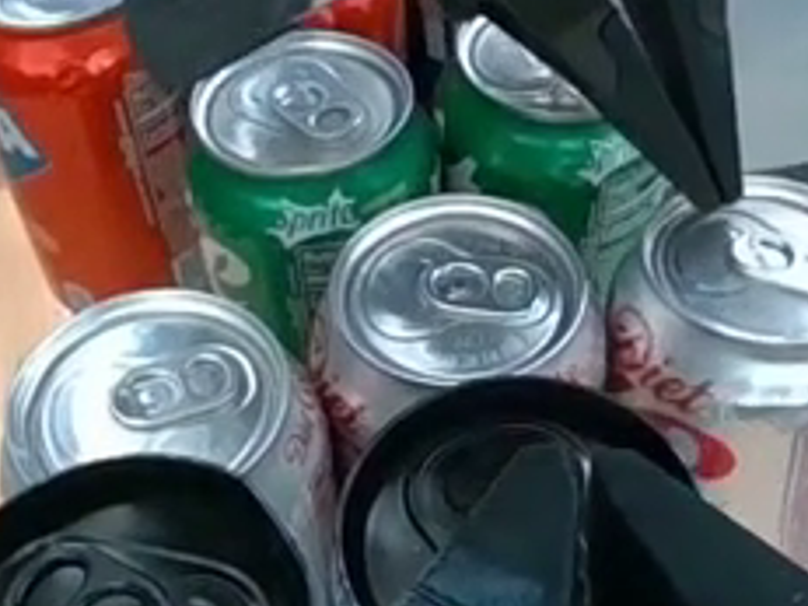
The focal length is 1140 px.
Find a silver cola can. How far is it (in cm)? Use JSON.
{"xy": [456, 306], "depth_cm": 23.9}
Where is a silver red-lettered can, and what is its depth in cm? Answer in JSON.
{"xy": [753, 306], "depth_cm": 24.6}
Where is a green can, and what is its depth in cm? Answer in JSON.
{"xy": [316, 141], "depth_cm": 27.1}
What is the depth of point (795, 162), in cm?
196.0
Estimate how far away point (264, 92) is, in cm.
28.2
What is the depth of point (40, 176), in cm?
33.4
